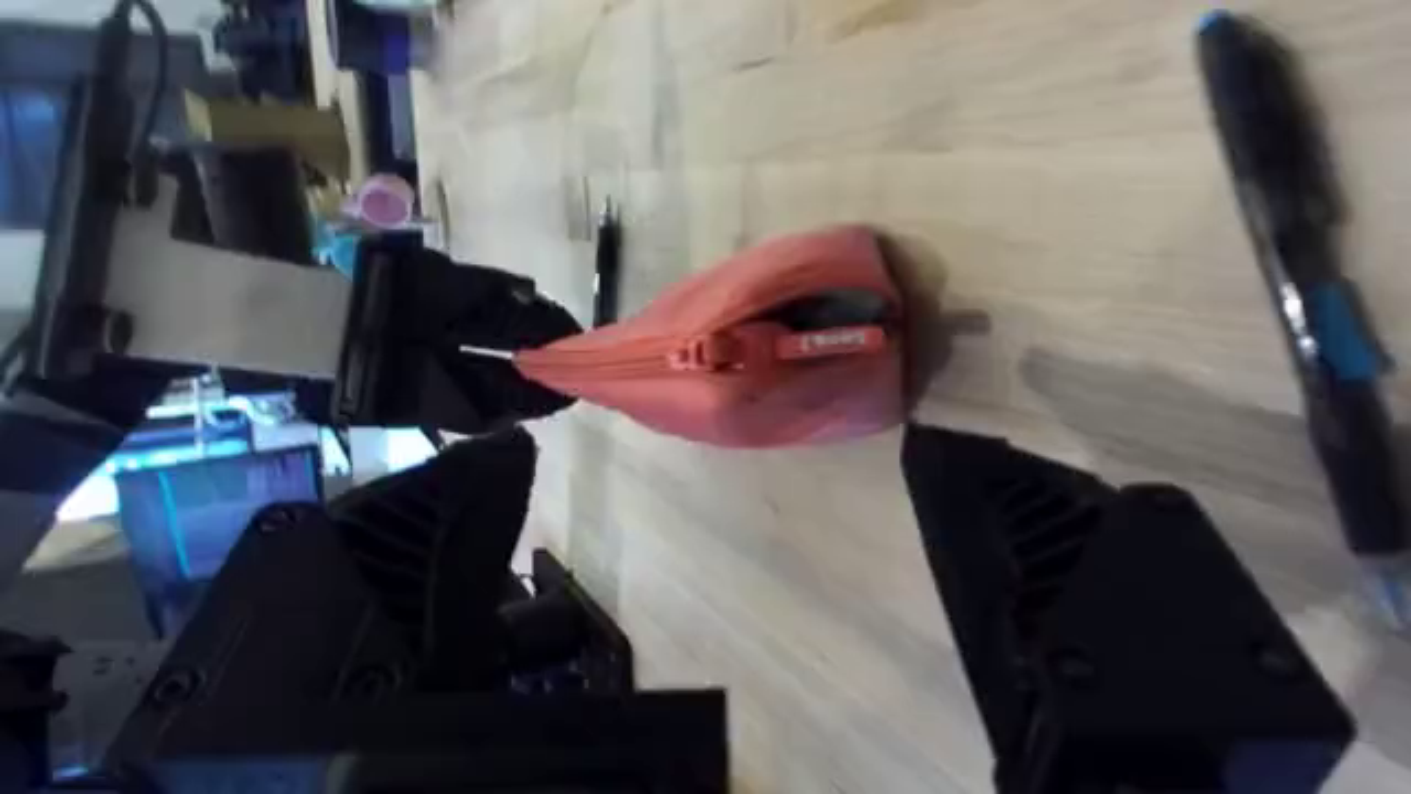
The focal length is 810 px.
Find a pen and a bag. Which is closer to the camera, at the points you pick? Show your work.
Pen: pixel (1266, 122), depth ~ 18.5 cm
Bag: pixel (752, 362), depth ~ 26.9 cm
Compare the depths: 18.5 < 26.9
Closer to the camera: pen
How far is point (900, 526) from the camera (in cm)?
32.2
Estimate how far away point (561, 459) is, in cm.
68.5
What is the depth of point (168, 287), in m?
0.369
